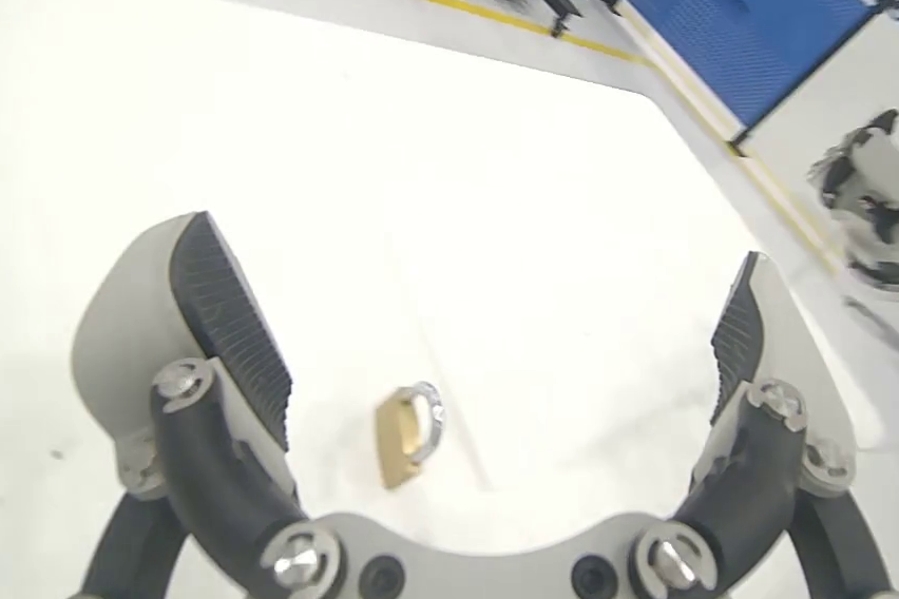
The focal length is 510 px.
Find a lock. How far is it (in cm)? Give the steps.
Position in the image: (399, 435)
Edge pixels: (406, 386), (414, 476)
Size in pixels = sqrt((414 - 406)^2 + (476 - 386)^2) = 90 px
Real size ≈ 4.4 cm
Distance from the camera = focal length * real size / size in pixels = 510 * 4.4 / 90 = 24.9 cm
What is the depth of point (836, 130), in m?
2.760
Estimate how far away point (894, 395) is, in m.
2.287
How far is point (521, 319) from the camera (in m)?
0.392
